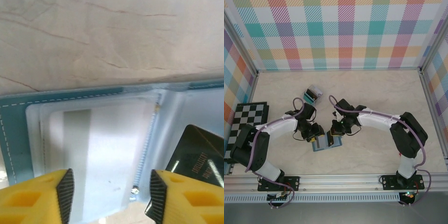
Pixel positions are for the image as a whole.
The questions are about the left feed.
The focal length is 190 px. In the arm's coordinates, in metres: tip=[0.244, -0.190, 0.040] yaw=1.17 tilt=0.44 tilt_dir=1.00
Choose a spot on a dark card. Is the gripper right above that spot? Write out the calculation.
Dark card: at (216, 165)
Where the gripper would land: (99, 157)
Error right in the picture: about 0.052 m
Error up in the picture: about 0.001 m
Picture right, in the arm's axes = (cos(yaw), sin(yaw)) = (cos(1.17), sin(1.17)) = (0.390, 0.921)
Picture up, in the arm's axes = (-sin(yaw), cos(yaw)) = (-0.921, 0.390)
Move = error right * picture right + error up * picture up = 0.052 * (0.390, 0.921) + 0.001 * (-0.921, 0.390) = (0.019, 0.048) m
Goal = tip + move = (0.244, -0.190) + (0.019, 0.048) = (0.263, -0.142) m
Length of the move = sqrt(0.019^2 + 0.048^2) = 0.052 m
Lined up (within 0.02 m)? 0.052 >= 0.02, so no
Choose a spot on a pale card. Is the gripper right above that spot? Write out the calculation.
Pale card: at (84, 151)
Where the gripper would land: (99, 157)
Error right in the picture: about -0.008 m
Error up in the picture: about 0.008 m
Picture right, in the arm's axes = (cos(yaw), sin(yaw)) = (cos(1.17), sin(1.17)) = (0.390, 0.921)
Picture up, in the arm's axes = (-sin(yaw), cos(yaw)) = (-0.921, 0.390)
Move = error right * picture right + error up * picture up = -0.008 * (0.390, 0.921) + 0.008 * (-0.921, 0.390) = (-0.010, -0.004) m
Goal = tip + move = (0.244, -0.190) + (-0.010, -0.004) = (0.234, -0.194) m
Length of the move = sqrt((-0.010)^2 + (-0.004)^2) = 0.011 m
Lined up (within 0.02 m)? 0.011 < 0.02, so yes
